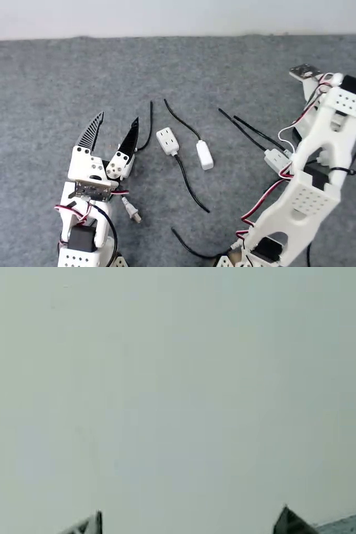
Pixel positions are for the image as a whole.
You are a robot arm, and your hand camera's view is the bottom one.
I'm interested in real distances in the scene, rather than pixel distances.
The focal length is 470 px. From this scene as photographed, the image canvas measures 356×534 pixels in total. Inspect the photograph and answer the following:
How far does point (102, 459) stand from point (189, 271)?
0.655 feet

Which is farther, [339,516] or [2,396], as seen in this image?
[339,516]

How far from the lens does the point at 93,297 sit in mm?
447

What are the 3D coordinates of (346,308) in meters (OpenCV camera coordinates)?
(0.169, -0.092, 0.499)

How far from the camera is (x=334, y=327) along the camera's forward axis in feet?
1.635

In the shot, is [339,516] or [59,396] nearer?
[59,396]

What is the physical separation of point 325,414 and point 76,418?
25.8 cm

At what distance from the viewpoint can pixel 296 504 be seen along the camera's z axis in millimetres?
507

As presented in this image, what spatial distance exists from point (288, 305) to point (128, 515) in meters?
0.266

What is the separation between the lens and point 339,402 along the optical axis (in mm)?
506

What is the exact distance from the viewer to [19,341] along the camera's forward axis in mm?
436

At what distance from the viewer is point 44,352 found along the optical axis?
17.38 inches

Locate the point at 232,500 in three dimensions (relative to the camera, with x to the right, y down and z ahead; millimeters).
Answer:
(57, 106, 492)

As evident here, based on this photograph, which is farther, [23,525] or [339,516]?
[339,516]

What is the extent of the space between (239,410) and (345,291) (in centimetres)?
15.9

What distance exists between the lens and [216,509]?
1.606 ft

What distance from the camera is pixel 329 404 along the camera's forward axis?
505mm
